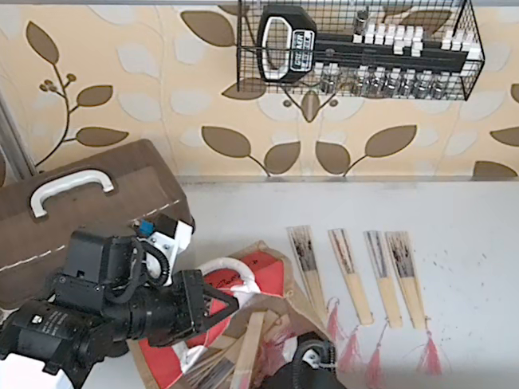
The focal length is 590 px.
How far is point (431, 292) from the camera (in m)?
1.05
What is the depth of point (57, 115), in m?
1.15
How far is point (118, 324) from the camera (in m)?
0.60
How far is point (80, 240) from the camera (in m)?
0.55
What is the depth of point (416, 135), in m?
1.17
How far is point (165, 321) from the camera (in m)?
0.63
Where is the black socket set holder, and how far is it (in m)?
(290, 49), 0.853 m
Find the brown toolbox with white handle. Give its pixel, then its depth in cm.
(28, 224), 89.3 cm
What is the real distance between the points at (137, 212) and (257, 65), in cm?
28.6
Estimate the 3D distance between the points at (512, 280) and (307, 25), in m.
0.59
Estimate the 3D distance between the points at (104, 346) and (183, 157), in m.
0.72
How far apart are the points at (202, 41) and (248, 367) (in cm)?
56.7
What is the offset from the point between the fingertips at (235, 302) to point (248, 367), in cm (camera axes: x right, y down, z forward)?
1.3, 9.6, 7.7
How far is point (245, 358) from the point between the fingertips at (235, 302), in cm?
13.1
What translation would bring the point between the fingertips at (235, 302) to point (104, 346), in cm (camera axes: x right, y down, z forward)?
-11.2, 2.2, -17.6
